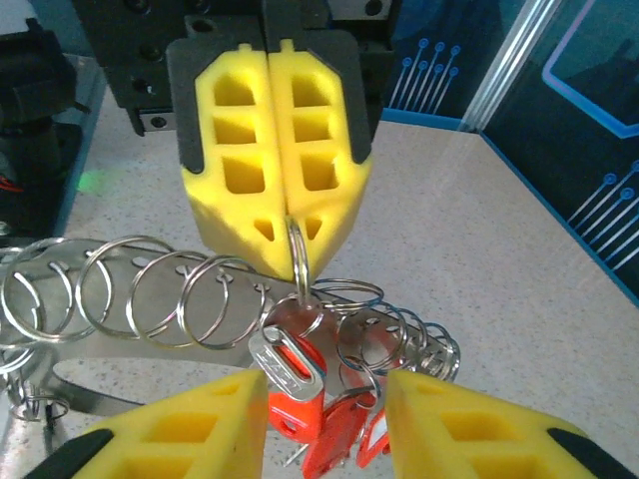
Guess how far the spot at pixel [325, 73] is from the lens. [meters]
0.108
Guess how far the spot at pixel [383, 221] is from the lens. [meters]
0.524
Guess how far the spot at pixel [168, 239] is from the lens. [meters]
0.404
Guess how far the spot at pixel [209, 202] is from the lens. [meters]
0.097
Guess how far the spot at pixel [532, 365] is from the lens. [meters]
0.412
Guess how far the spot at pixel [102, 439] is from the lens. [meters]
0.061
